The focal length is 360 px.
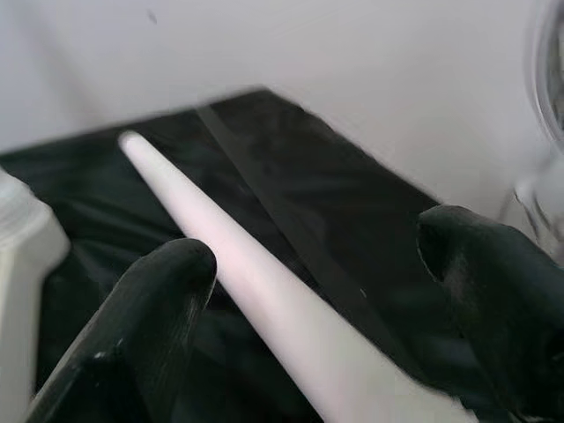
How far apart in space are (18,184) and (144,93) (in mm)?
197

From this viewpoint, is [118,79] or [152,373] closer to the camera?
[152,373]

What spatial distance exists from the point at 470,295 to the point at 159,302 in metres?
0.067

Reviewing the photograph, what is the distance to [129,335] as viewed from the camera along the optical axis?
0.201 feet

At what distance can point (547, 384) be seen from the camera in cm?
6.1

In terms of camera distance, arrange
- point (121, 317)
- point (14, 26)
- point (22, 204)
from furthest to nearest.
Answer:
point (14, 26)
point (22, 204)
point (121, 317)

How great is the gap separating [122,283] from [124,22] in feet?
1.251

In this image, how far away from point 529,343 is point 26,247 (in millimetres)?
270

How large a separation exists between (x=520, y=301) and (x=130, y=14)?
0.422 m

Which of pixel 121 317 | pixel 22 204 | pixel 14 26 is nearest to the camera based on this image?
pixel 121 317

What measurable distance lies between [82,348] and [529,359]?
0.078 meters

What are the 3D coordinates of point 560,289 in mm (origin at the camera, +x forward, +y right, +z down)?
(60, 47, 14)

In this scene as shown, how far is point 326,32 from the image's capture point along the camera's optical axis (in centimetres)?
43.8

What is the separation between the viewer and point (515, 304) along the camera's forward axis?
0.065m

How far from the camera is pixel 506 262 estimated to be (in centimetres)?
6.9

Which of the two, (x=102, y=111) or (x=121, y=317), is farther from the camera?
(x=102, y=111)

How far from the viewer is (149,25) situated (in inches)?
14.79

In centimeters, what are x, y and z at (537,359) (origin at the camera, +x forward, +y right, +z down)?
(6.2, 4.4, 2.7)

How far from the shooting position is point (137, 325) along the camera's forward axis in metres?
0.063

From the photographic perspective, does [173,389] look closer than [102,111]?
Yes

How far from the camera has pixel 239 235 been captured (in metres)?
0.173

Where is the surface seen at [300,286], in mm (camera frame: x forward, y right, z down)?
(152, 8, 34)

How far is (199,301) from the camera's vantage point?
0.090m
